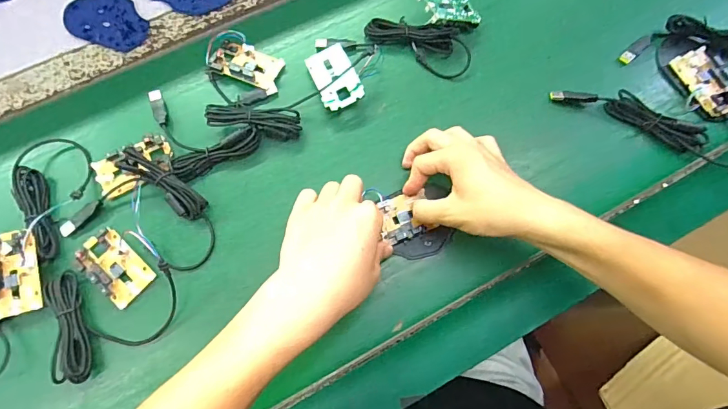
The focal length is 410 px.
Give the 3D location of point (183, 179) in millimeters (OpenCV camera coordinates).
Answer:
(-189, -27, 425)

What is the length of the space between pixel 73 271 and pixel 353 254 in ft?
0.955

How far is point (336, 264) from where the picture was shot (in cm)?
30.6

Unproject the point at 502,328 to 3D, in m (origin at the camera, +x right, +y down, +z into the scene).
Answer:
(0.133, 0.120, 0.413)

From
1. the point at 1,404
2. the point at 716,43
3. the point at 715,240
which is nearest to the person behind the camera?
the point at 1,404

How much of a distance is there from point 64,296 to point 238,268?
0.163 metres

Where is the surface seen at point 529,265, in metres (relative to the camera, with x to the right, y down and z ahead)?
(0.167, 0.061, 0.430)

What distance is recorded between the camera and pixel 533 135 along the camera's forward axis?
1.539 feet

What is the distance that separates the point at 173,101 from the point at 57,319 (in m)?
0.248

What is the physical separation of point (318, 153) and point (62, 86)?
31.0cm

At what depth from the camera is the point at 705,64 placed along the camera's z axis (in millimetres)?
498

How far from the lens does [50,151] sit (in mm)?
439

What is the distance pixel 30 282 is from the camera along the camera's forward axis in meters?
0.391

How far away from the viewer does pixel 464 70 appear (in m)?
0.488

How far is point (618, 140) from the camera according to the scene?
46.8cm

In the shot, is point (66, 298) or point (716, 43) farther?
point (716, 43)

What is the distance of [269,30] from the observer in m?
0.494

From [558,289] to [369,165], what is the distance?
226 millimetres

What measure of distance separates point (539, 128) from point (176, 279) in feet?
1.379

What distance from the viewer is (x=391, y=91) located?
18.82 inches

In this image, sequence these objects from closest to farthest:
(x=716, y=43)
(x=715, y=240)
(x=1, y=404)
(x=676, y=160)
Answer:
(x=1, y=404), (x=676, y=160), (x=716, y=43), (x=715, y=240)

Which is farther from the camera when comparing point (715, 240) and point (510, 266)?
point (715, 240)

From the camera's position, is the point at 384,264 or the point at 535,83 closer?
the point at 384,264
